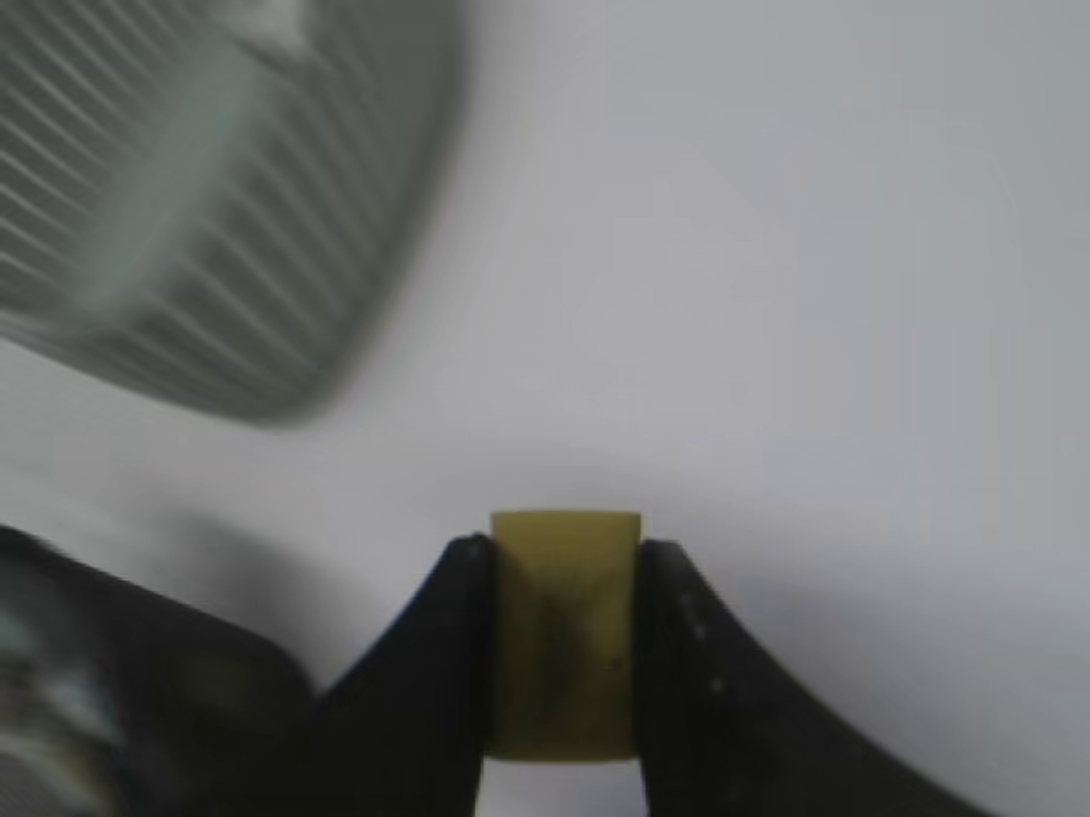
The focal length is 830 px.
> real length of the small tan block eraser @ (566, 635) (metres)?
0.032 m end to end.
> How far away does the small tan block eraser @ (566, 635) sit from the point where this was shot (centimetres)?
Approximately 10.9 cm.
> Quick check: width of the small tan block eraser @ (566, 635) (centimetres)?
1.8 cm or so.
